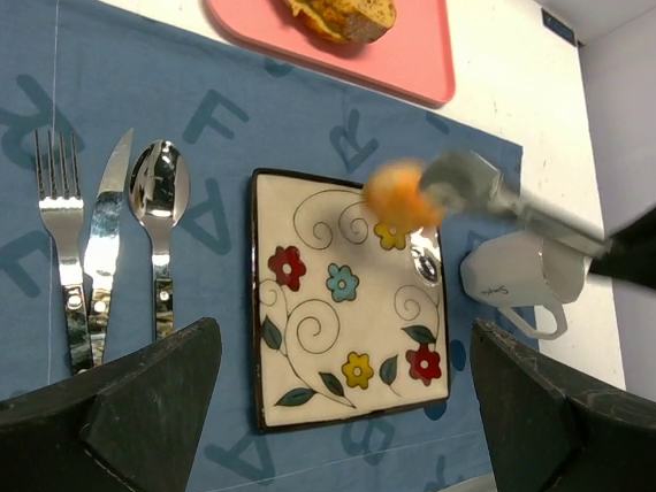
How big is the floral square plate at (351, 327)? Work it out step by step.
Actual size ≈ 21.2 cm
Opposite edges: (343, 181), (353, 417)
Apparent size = √((353 - 343)² + (417 - 181)²) = 236 px
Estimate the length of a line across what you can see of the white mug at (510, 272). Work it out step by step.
Actual size ≈ 11.5 cm
Opposite edges: (471, 253), (569, 302)
Apparent size = √((569 - 471)² + (302 - 253)²) = 110 px
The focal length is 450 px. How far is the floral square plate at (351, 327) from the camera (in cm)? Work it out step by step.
Depth = focal length · actual size / apparent size = 450 · 21.2 / 236 = 40.4 cm
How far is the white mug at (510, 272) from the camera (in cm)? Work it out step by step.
Depth = focal length · actual size / apparent size = 450 · 11.5 / 110 = 47.0 cm
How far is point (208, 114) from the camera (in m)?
0.367
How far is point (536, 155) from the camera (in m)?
0.673
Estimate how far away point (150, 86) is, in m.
0.341
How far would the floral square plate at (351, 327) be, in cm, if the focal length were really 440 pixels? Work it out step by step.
Depth = focal length · actual size / apparent size = 440 · 21.2 / 236 = 39.5 cm
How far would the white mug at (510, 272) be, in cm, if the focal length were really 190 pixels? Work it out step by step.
Depth = focal length · actual size / apparent size = 190 · 11.5 / 110 = 19.9 cm
